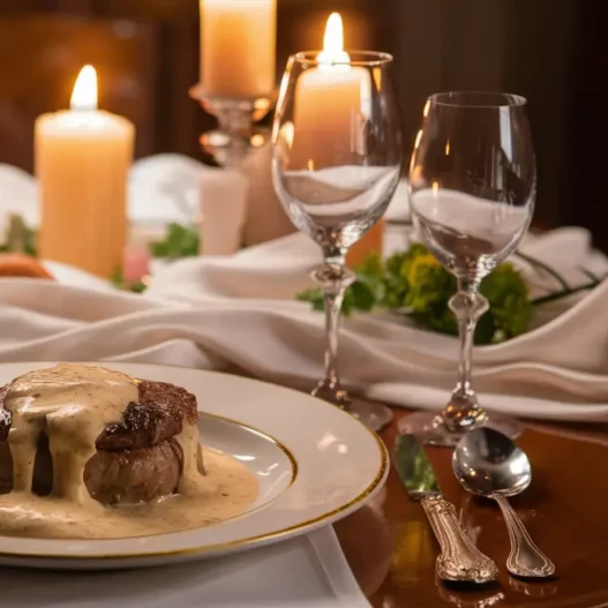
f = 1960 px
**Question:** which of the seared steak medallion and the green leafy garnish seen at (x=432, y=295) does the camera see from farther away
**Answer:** the green leafy garnish

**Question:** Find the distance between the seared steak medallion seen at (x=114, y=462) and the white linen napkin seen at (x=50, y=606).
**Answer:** around 9.1 cm

